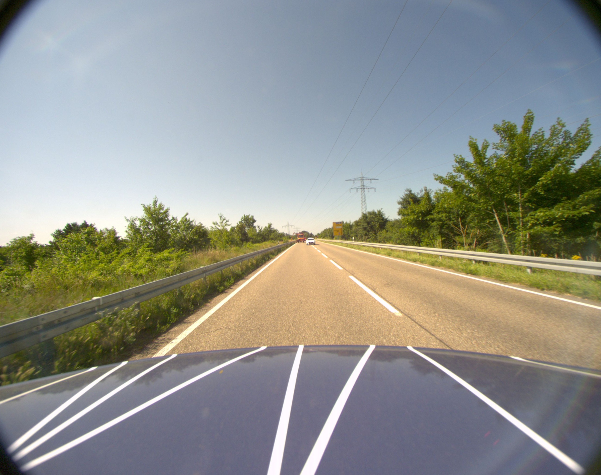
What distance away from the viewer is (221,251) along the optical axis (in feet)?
65.3

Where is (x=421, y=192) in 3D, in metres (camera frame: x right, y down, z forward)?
(14.15, -5.62, 24.91)

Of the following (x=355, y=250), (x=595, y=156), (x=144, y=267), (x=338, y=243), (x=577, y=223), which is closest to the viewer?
(x=144, y=267)

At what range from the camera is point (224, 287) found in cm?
665

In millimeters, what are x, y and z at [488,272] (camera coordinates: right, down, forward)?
(6448, 1123, 7285)

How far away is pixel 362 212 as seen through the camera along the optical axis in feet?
136

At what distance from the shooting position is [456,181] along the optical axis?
1407 centimetres

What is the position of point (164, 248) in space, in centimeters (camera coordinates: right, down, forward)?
(-986, 65, 1518)

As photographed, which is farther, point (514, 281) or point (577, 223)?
point (577, 223)

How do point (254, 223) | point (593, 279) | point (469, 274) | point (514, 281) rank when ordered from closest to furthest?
point (593, 279) → point (514, 281) → point (469, 274) → point (254, 223)

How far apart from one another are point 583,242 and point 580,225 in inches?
115

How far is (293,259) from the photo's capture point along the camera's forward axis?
1595 centimetres

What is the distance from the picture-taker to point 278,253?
2181 cm

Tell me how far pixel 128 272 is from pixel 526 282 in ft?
44.9

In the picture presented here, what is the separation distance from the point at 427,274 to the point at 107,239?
16396mm

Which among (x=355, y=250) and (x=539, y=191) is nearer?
(x=539, y=191)

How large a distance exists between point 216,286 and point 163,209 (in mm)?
11927

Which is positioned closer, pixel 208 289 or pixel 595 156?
pixel 208 289

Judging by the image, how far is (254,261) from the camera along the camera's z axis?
12655 millimetres

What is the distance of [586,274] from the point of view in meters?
5.02

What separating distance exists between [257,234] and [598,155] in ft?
141

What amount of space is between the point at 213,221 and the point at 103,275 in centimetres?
1878

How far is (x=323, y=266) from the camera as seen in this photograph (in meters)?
12.2
